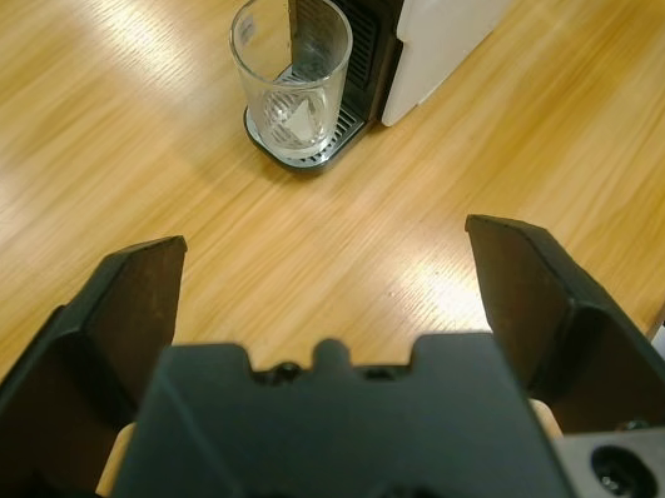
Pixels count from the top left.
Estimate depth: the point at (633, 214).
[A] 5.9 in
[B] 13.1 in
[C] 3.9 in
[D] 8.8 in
B
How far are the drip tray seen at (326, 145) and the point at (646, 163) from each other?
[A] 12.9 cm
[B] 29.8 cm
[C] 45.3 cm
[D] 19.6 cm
B
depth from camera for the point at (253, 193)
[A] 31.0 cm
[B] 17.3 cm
A
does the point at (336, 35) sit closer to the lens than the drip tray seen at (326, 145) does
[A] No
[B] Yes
B
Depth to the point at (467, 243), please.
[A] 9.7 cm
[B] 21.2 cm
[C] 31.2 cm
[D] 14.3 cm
C
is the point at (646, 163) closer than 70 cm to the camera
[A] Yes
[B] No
A
